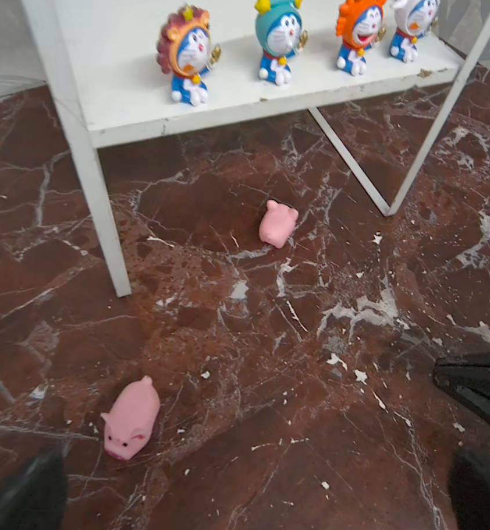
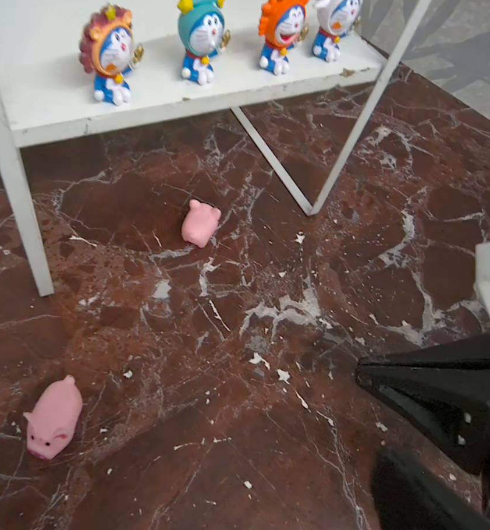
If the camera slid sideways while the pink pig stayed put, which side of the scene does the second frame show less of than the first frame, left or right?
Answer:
Left.
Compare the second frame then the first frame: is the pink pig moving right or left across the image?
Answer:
Right.
